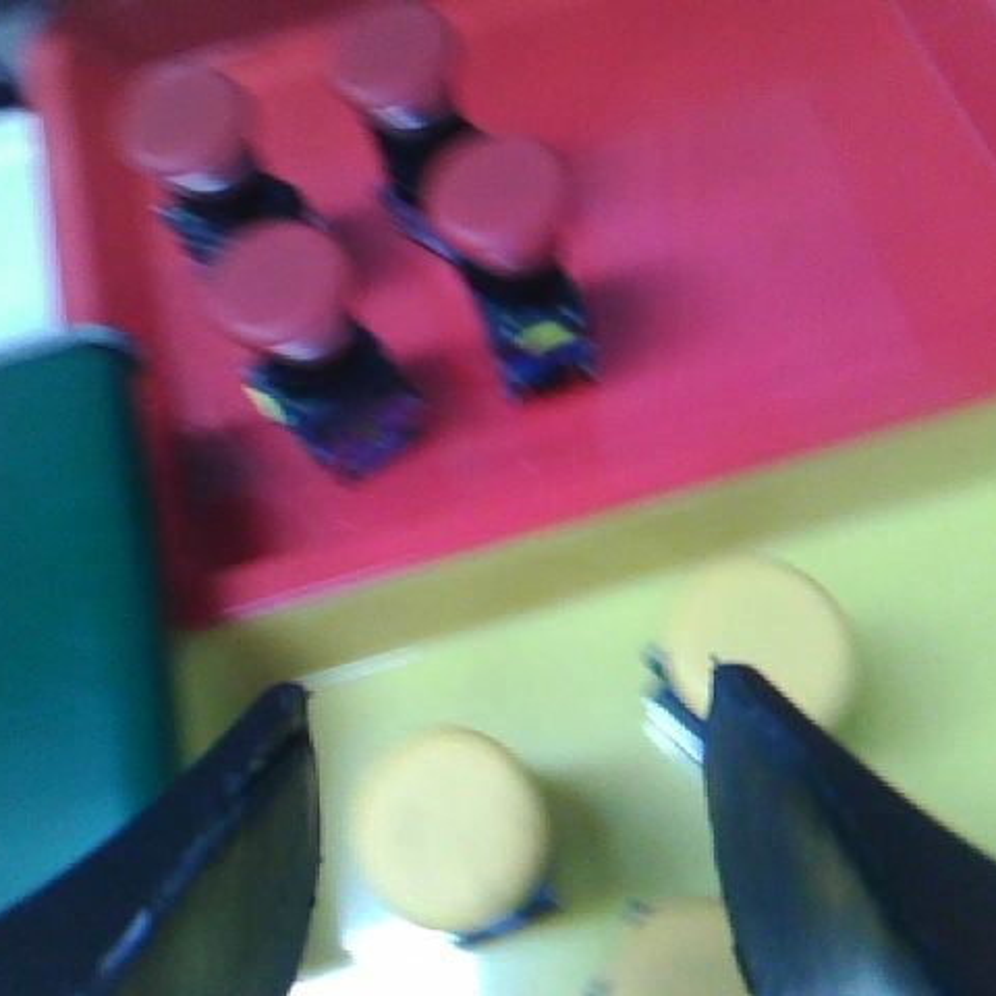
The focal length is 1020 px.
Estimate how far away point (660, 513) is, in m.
0.279
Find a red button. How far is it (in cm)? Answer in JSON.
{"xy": [283, 281], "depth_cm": 25.9}
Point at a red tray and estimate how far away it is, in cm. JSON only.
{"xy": [864, 216], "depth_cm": 33.8}
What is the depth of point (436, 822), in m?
0.202
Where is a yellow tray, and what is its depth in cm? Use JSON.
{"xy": [988, 540], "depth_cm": 29.1}
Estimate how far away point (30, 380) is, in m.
0.266
